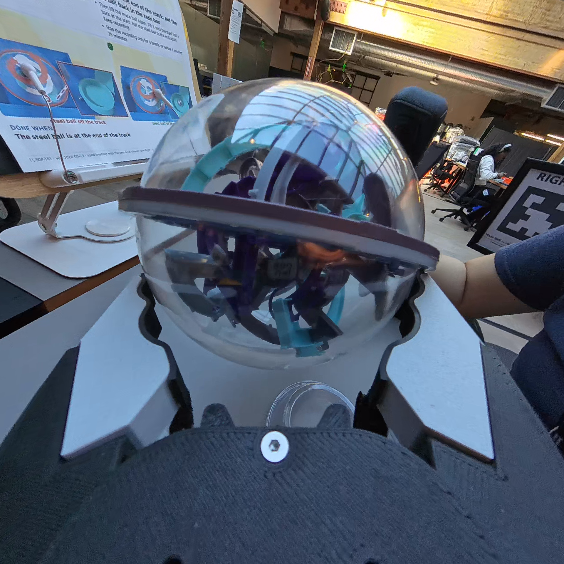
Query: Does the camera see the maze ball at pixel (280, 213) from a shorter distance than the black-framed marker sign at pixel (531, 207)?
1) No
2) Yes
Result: 2) Yes
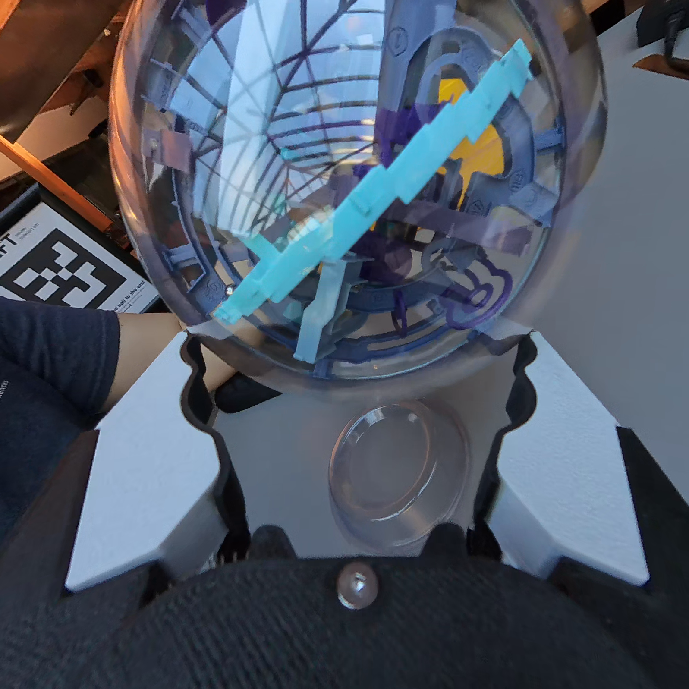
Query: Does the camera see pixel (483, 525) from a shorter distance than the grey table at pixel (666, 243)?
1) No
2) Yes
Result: 2) Yes
